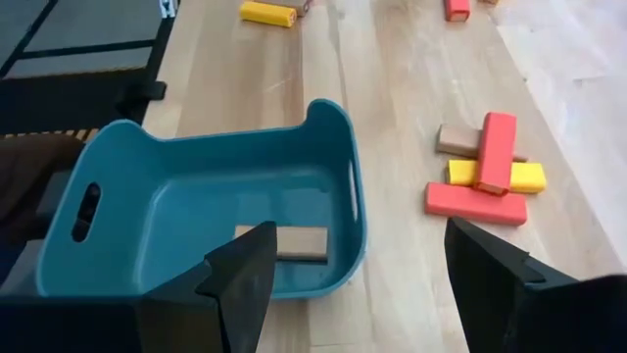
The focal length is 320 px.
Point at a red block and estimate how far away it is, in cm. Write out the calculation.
Position in the image: (452, 200)
Edges: (425, 197), (525, 211)
Size in the image = sqrt((525 - 425)^2 + (211 - 197)^2) = 101 px
Actual size ≈ 7.6 cm
Distance from the camera = focal length * actual size / size in the image = 320 * 7.6 / 101 = 24.1 cm
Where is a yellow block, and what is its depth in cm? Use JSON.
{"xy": [527, 172], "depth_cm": 26.1}
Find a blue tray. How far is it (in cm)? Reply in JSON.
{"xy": [190, 186], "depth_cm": 30.0}
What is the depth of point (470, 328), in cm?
8.4
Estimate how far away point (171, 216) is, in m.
0.29
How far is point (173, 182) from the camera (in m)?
0.30
